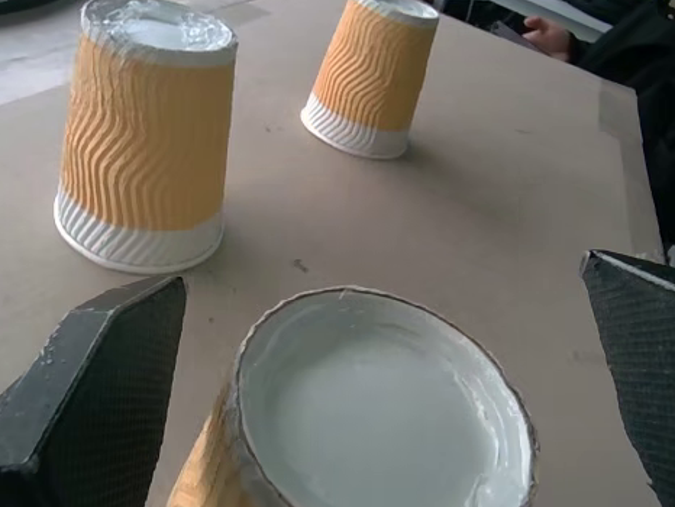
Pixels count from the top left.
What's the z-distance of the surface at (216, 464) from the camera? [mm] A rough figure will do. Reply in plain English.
Looking through the camera, the surface at (216, 464) is about 84 mm away.

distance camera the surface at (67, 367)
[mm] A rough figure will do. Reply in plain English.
The surface at (67, 367) sits 65 mm from the camera.

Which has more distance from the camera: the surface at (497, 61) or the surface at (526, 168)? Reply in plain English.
When the surface at (526, 168) and the surface at (497, 61) are compared by camera distance, the farther is the surface at (497, 61).

